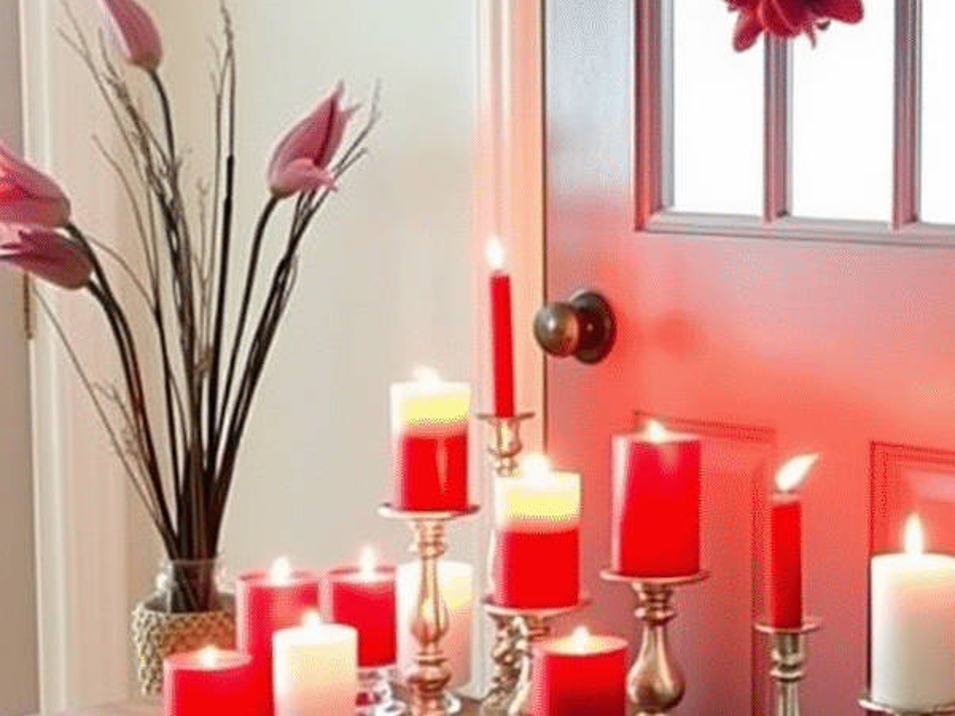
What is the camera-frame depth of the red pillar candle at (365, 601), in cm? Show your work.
Opposite edges: (367, 548), (370, 668)
Physical span across the view ≈ 12.2 cm
Span in pixels = √((370 − 367)² + (668 − 548)²) = 120 px
Focal length ≈ 2500 px
Depth = focal length × physical span ÷ span in pixels = 2500 × 12.2 ÷ 120 = 254.2 cm
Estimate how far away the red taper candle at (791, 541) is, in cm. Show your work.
Opposite edges: (797, 455), (780, 630)
Physical span across the view ≈ 14.5 cm
Span in pixels = √((797 − 780)² + (630 − 455)²) = 176 px
Depth = focal length × physical span ÷ span in pixels = 2500 × 14.5 ÷ 176 = 206.0 cm
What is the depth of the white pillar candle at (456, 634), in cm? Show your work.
Opposite edges: (459, 560), (459, 687)
Physical span across the view ≈ 13.3 cm
Span in pixels = 687 − 560 = 127 px
Depth = focal length × physical span ÷ span in pixels = 2500 × 13.3 ÷ 127 = 261.8 cm
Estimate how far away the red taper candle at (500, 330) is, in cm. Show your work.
Opposite edges: (499, 243), (504, 419)
Physical span across the view ≈ 17.5 cm
Span in pixels = √((504 − 499)² + (419 − 243)²) = 176 px
Depth = focal length × physical span ÷ span in pixels = 2500 × 17.5 ÷ 176 = 248.6 cm
